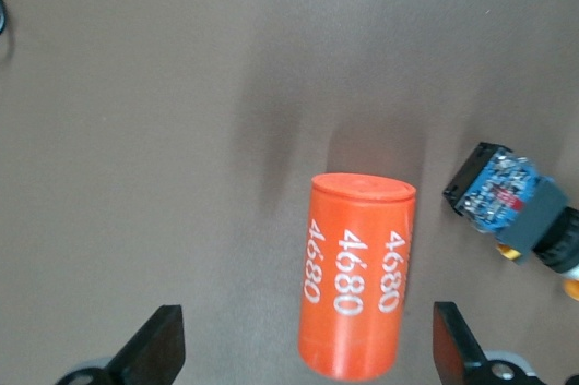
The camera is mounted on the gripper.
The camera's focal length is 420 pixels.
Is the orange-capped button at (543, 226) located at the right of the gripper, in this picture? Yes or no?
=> Yes.
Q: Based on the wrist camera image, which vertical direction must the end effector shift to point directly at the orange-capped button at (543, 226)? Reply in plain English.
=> Go up to aim at the orange-capped button at (543, 226).
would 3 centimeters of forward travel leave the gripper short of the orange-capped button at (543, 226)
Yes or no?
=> No.
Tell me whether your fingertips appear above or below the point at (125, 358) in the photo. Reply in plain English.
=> The fingertips appear above the point at (125, 358) in the photo.
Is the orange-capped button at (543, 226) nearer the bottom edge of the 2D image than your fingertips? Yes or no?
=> No.
